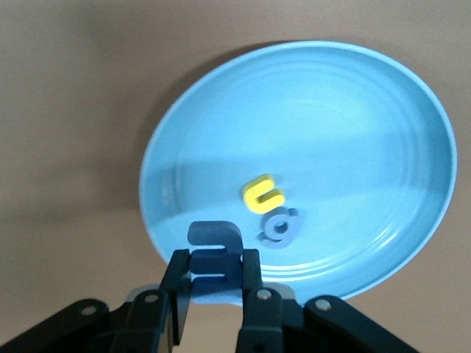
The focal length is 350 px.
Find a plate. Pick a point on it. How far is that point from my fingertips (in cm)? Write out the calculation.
Where the fingertips would meet: pixel (216, 266), depth ≈ 16.4 cm
Plate: pixel (350, 135), depth ≈ 22.0 cm
Forward = object depth − fingertip depth = 22.0 − 16.4 = 5.6 cm
Right of the fingertips ≈ 8.2 cm
Down from the fingertips ≈ -6.3 cm
Straight-line distance = √(forward² + right² + down²) = √(5.6² + 8.2² + (-6.3)²) = 11.8 cm
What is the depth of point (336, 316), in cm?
10.3
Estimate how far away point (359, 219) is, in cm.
24.7
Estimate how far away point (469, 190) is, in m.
0.252
